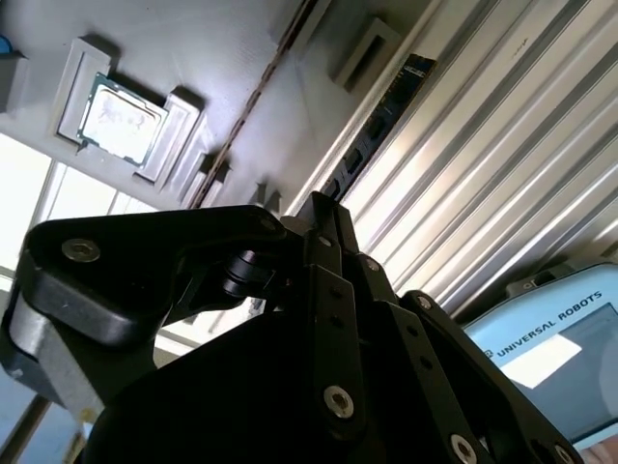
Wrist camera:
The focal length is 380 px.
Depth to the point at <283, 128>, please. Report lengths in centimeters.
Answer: 21.7
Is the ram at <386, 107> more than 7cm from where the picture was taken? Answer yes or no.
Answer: Yes
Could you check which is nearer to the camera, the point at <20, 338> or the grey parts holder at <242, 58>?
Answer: point at <20, 338>
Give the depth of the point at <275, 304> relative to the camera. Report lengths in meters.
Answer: 0.101
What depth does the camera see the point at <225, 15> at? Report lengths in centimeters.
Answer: 18.7
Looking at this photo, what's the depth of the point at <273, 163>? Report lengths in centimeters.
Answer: 22.8
